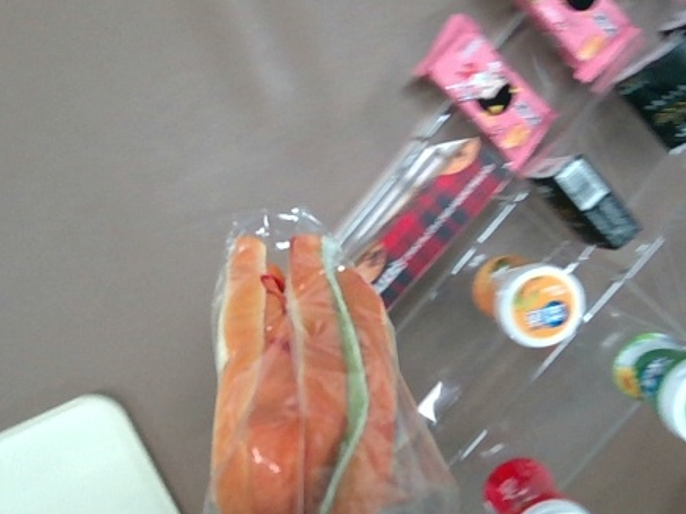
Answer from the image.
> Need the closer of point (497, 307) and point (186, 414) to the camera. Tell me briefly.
Point (497, 307).
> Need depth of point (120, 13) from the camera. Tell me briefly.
About 53.2 centimeters from the camera.
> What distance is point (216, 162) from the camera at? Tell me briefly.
Close to 54.9 centimeters.
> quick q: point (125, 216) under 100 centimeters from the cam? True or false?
True.
